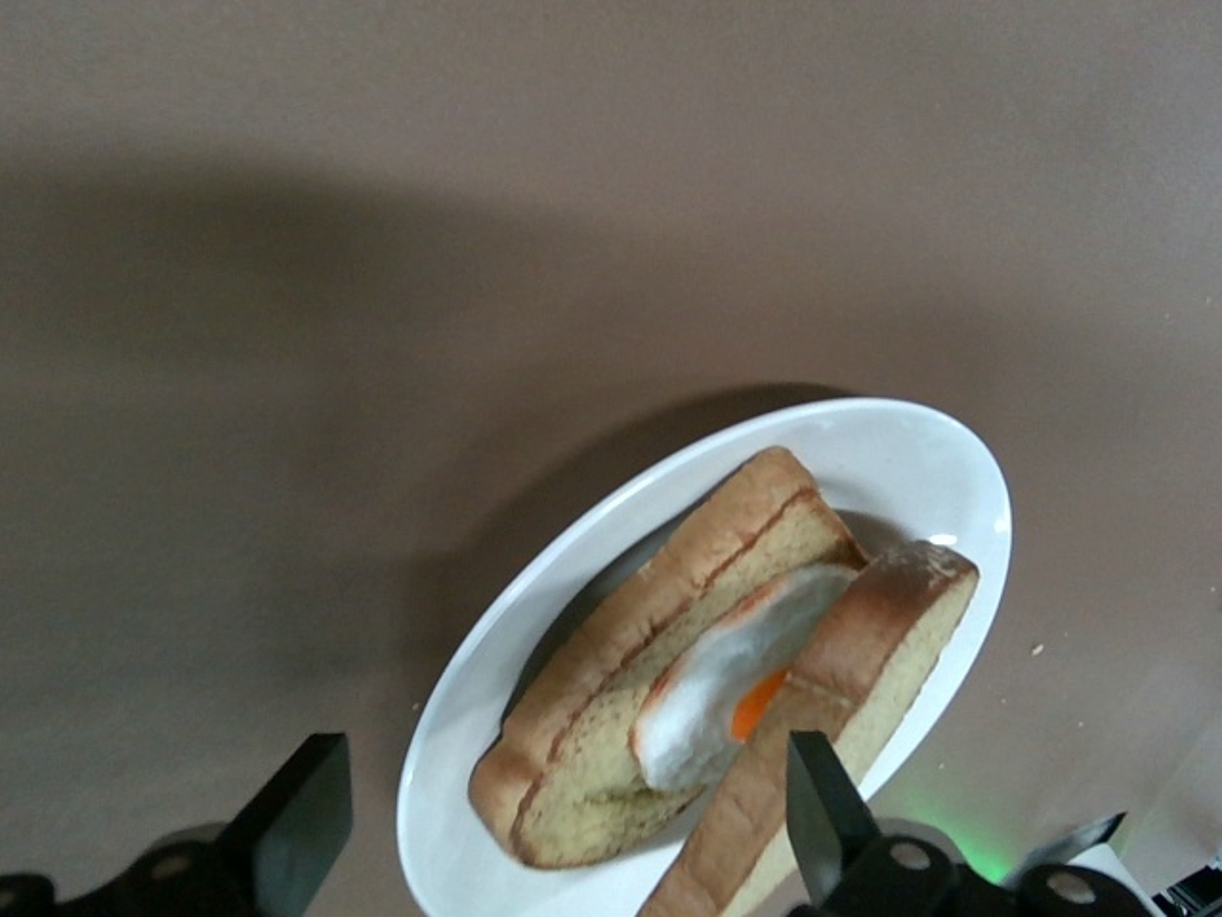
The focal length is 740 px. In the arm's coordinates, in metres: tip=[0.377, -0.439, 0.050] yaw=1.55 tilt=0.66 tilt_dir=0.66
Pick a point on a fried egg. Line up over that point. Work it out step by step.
Fried egg: at (707, 702)
Going straight down, the gripper lands at: (517, 644)
Offset right in the picture ≈ 0.047 m
Offset up in the picture ≈ -0.028 m
Picture right, in the arm's axes = (cos(yaw), sin(yaw)) = (cos(1.55), sin(1.55)) = (0.021, 1.000)
Picture up, in the arm's axes = (-sin(yaw), cos(yaw)) = (-1.000, 0.021)
Move = offset right × picture right + offset up × picture up = 0.047 × (0.021, 1.000) + (-0.028) × (-1.000, 0.021) = (0.029, 0.046) m
New position = tip + move = (0.377, -0.439) + (0.029, 0.046) = (0.406, -0.393) m
Length of the move = √(0.029² + 0.046²) = 0.054 m
Lined up before the move (within 0.02 m)? 0.054 ≥ 0.02, so no
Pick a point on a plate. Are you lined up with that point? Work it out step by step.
Plate: at (905, 472)
Going straight down, the gripper lands at: (517, 644)
Offset right in the picture ≈ 0.125 m
Offset up in the picture ≈ 0.016 m
Picture right, in the arm's axes = (cos(yaw), sin(yaw)) = (cos(1.55), sin(1.55)) = (0.021, 1.000)
Picture up, in the arm's axes = (-sin(yaw), cos(yaw)) = (-1.000, 0.021)
Move = offset right × picture right + offset up × picture up = 0.125 × (0.021, 1.000) + 0.016 × (-1.000, 0.021) = (-0.013, 0.125) m
New position = tip + move = (0.377, -0.439) + (-0.013, 0.125) = (0.364, -0.314) m
Length of the move = √((-0.013)² + 0.125²) = 0.126 m
Lined up (within 0.02 m)? 0.126 ≥ 0.02, so no
